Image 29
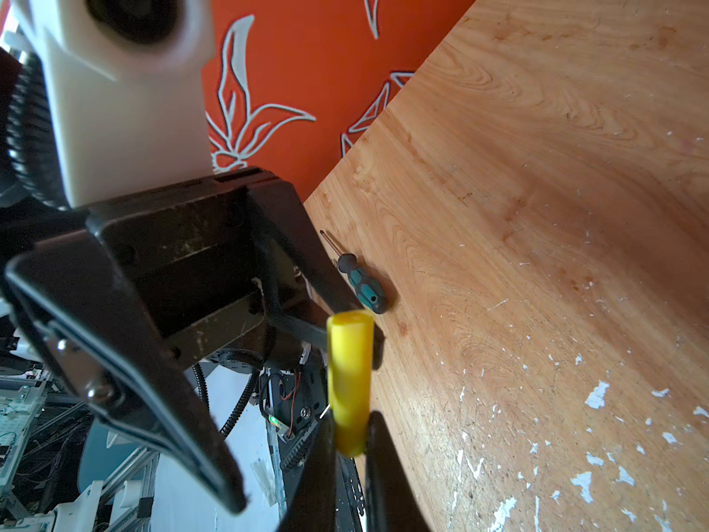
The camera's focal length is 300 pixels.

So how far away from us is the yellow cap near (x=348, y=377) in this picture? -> 3.1 inches
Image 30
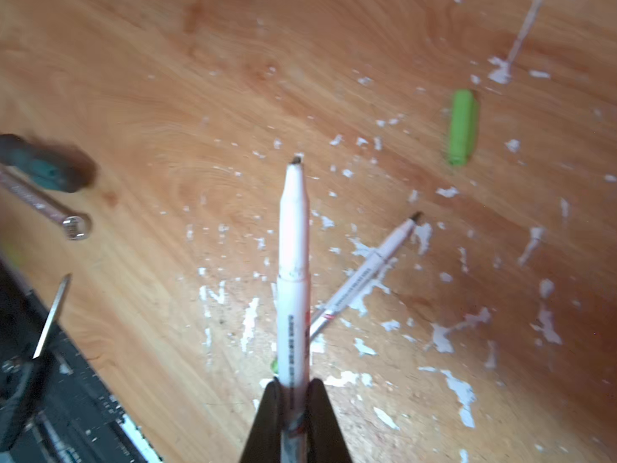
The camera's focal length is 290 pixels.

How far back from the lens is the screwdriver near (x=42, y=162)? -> 9.2 inches
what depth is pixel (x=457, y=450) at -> 6.7 inches
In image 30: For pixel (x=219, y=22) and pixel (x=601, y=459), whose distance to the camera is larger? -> pixel (x=219, y=22)
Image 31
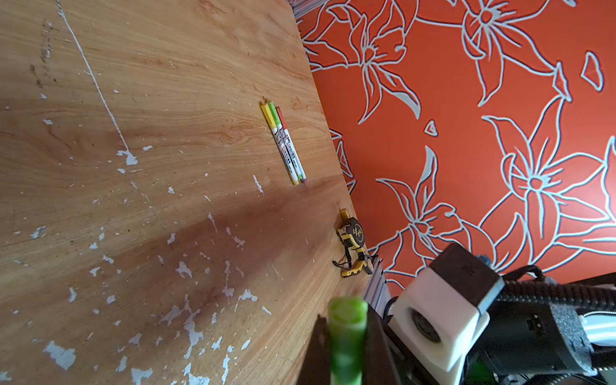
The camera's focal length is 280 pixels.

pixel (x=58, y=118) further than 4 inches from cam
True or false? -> true
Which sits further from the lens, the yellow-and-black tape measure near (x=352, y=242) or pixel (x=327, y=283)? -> the yellow-and-black tape measure near (x=352, y=242)
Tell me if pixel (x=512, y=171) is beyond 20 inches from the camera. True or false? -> true
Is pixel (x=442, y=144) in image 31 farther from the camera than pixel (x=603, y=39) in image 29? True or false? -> true
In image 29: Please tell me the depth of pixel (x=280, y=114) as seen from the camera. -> 20.8 inches
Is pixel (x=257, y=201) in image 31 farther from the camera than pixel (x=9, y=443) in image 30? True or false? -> true
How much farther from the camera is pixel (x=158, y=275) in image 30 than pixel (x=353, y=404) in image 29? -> 5.9 inches
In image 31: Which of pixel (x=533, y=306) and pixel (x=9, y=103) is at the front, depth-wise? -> pixel (x=533, y=306)
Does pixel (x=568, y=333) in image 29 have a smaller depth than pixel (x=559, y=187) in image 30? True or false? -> false
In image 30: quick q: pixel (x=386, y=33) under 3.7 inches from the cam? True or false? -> false
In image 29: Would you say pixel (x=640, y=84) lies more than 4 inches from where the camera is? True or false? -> true
